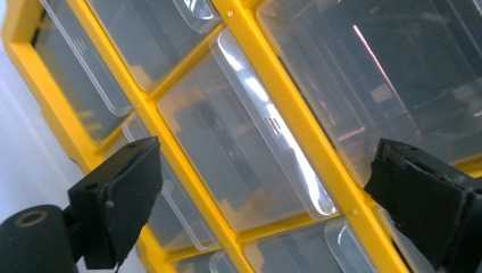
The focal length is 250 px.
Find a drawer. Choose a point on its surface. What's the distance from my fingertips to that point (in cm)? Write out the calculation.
Where the fingertips would meet: pixel (259, 155), depth ~ 11.2 cm
Drawer: pixel (218, 110), depth ~ 15.6 cm
Ahead = object depth - fingertip depth = 15.6 - 11.2 = 4.4 cm
Right of the fingertips ~ -2.2 cm
Down from the fingertips ~ -2.5 cm
Total distance = sqrt(ahead**2 + right**2 + down**2) = sqrt(4.4**2 + (-2.2)**2 + (-2.5)**2) = 5.5 cm
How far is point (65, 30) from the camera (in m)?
0.180
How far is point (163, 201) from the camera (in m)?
0.210
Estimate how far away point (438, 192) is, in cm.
6.6
